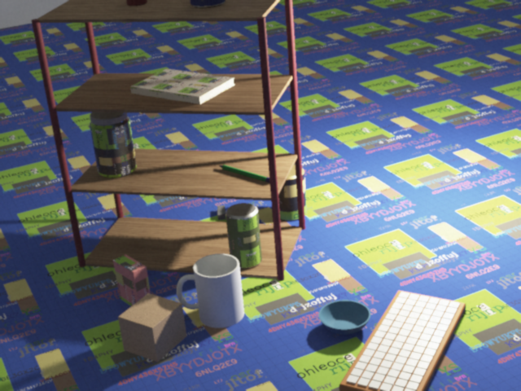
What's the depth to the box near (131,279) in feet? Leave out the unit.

5.4

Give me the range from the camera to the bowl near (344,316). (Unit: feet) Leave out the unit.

5.2

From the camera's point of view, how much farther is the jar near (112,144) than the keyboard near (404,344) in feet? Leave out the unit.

0.9

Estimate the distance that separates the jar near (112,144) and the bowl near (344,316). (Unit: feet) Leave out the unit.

1.9

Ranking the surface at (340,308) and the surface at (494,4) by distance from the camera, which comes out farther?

surface at (494,4)

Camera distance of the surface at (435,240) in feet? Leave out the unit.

6.0

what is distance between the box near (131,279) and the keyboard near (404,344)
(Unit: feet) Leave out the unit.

1.7

